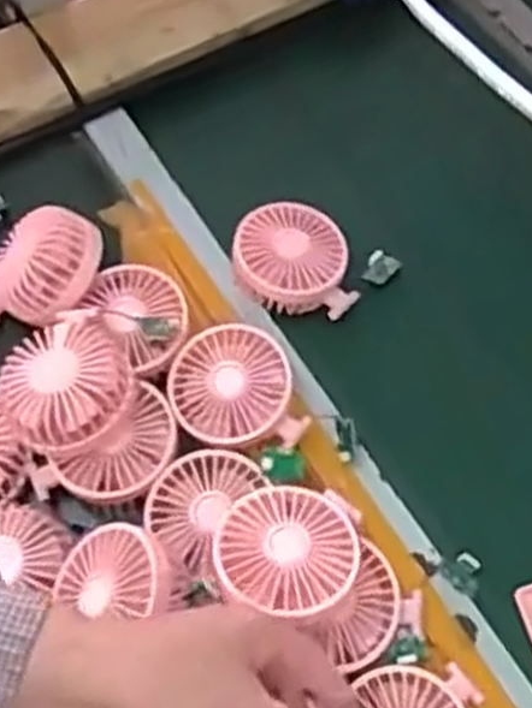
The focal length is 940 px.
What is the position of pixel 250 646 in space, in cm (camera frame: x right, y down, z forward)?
(-0.6, 13.1, 43.7)

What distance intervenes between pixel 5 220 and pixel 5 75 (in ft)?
0.419

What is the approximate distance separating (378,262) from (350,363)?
0.292ft

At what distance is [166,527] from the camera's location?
0.646 meters

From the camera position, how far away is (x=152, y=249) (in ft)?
2.636

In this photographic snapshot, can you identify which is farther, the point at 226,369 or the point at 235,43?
the point at 235,43

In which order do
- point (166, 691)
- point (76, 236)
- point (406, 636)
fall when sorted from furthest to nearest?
point (76, 236) > point (406, 636) > point (166, 691)

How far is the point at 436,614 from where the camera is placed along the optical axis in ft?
2.139

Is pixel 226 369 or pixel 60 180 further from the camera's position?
pixel 60 180

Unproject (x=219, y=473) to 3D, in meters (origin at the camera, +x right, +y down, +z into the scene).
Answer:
(-0.032, 0.082, 0.667)

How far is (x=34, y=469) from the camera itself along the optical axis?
68.2 centimetres

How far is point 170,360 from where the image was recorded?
71.6 cm

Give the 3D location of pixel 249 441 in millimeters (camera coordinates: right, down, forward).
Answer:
(-11, 61, 673)

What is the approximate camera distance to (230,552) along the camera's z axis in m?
0.588

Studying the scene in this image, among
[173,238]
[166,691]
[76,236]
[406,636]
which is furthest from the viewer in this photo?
[173,238]

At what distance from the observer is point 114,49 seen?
0.836m

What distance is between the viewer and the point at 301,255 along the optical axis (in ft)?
2.462

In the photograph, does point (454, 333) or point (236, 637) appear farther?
point (454, 333)

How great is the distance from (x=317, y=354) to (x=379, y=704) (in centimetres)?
26.8

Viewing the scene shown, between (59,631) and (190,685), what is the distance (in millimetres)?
60

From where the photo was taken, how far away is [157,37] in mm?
848

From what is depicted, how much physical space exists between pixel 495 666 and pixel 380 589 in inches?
3.72

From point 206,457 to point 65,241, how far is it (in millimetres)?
194
